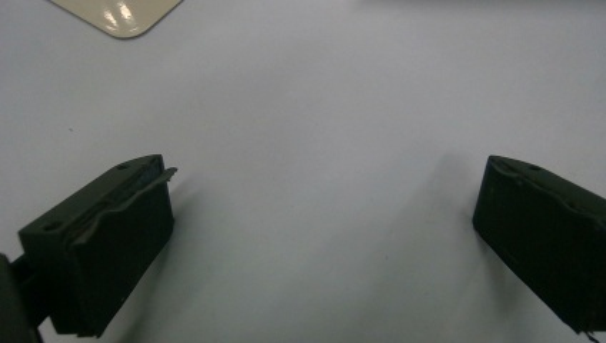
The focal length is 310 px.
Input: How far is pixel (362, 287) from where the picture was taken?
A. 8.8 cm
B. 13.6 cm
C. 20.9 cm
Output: A
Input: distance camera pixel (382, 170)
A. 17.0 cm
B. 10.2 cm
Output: B
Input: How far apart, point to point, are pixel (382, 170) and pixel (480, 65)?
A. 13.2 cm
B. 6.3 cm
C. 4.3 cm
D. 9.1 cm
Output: B
